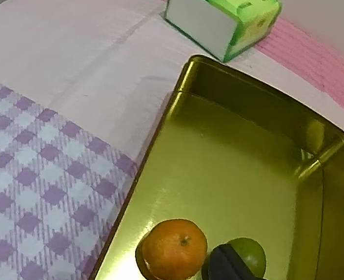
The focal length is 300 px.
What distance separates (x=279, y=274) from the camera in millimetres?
214

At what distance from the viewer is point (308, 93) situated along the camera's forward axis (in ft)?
1.195

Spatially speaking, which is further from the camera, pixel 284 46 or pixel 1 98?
pixel 284 46

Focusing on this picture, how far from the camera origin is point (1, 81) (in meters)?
0.242

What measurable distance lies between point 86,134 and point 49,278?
0.116 metres

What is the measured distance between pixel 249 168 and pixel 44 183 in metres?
0.171

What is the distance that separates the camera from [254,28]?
34.2 centimetres

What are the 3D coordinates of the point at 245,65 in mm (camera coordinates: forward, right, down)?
(354, 93, -90)

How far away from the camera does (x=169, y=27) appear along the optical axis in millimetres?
354

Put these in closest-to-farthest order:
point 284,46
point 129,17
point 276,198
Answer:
1. point 276,198
2. point 129,17
3. point 284,46

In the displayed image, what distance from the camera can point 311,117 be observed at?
26.4 cm

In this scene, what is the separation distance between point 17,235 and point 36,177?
45 millimetres

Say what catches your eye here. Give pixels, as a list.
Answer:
- green citrus (248, 255)

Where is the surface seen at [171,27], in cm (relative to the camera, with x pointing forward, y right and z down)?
(35.6, 0.4, -13.9)

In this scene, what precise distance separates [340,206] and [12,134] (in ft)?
0.940

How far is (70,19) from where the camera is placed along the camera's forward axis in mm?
319

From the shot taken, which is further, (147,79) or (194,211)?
(147,79)

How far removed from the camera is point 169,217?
0.700ft
